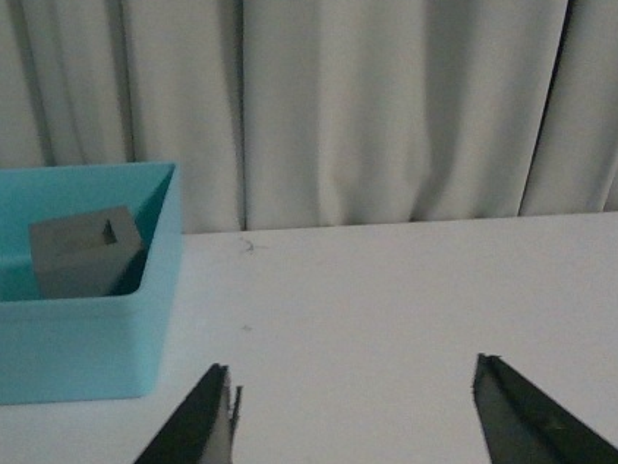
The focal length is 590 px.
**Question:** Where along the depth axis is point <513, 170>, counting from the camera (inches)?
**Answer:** 26.0

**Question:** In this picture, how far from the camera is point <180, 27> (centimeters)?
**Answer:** 53.4

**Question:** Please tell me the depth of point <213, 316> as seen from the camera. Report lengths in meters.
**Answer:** 0.537

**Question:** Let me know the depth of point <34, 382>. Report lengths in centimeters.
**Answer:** 42.4

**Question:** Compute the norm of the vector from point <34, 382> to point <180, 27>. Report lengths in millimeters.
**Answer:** 333

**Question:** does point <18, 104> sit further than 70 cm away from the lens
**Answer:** No.

